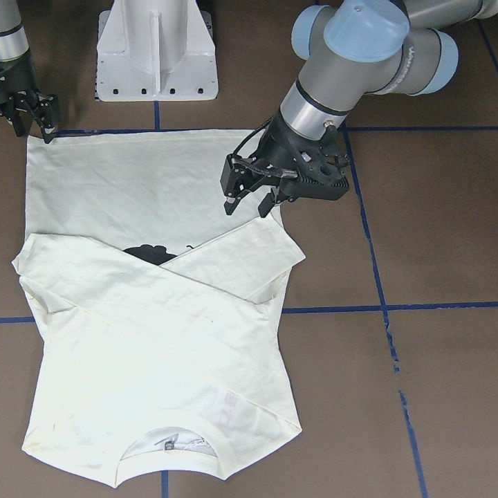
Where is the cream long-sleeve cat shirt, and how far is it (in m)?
(155, 330), 0.816 m
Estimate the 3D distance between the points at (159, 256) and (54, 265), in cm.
18.9
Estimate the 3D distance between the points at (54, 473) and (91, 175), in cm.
53.6
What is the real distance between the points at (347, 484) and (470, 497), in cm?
19.3
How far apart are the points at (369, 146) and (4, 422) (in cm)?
87.1
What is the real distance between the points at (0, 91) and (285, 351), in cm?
64.0
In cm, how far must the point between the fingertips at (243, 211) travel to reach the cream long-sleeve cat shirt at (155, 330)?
25.5
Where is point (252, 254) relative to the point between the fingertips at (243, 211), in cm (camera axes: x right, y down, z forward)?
3.1, 6.7, 14.9
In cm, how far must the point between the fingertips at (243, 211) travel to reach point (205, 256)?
16.6
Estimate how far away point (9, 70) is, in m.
0.789
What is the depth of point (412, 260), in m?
0.901
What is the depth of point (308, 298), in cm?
85.7
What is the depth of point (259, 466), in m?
0.741
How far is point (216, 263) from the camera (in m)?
0.877
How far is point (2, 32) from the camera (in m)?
0.756
